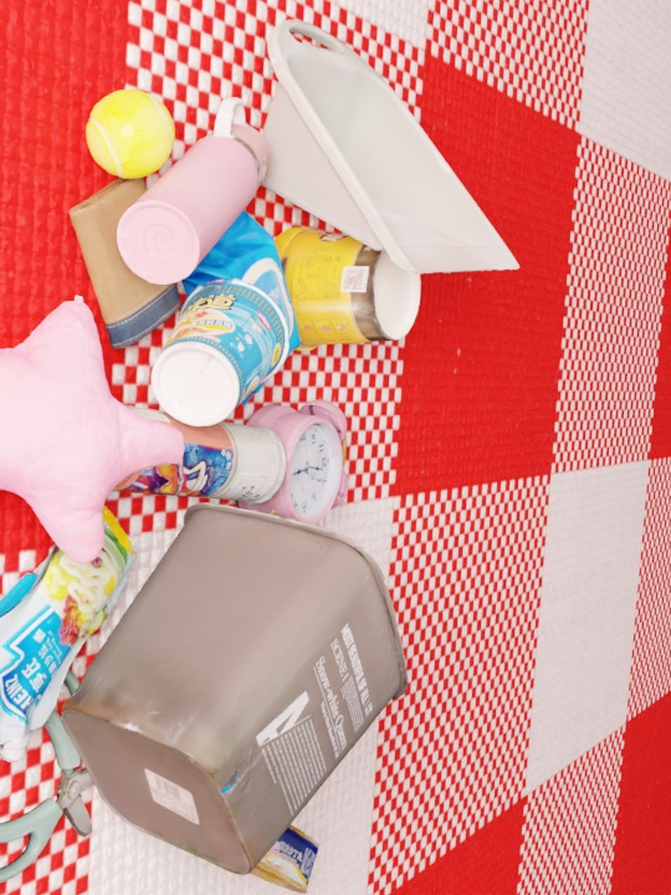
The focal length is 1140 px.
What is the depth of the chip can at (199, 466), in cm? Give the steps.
Edge pixels: (128, 477), (276, 493)
Physical size across the line of sight: about 12.2 cm
Size in the image = sqrt((276 - 128)^2 + (493 - 477)^2) = 149 px
Depth = focal length * physical size / size in the image = 1140 * 12.2 / 149 = 93.3 cm
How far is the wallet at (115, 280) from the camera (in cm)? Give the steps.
Edge pixels: (102, 188), (150, 333)
Physical size across the line of sight: about 11.9 cm
Size in the image = sqrt((150 - 102)^2 + (333 - 188)^2) = 153 px
Depth = focal length * physical size / size in the image = 1140 * 11.9 / 153 = 88.7 cm
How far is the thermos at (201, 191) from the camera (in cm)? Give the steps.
Edge pixels: (258, 130), (131, 272)
Physical size across the line of sight: about 14.8 cm
Size in the image = sqrt((258 - 131)^2 + (272 - 130)^2) = 191 px
Depth = focal length * physical size / size in the image = 1140 * 14.8 / 191 = 88.3 cm
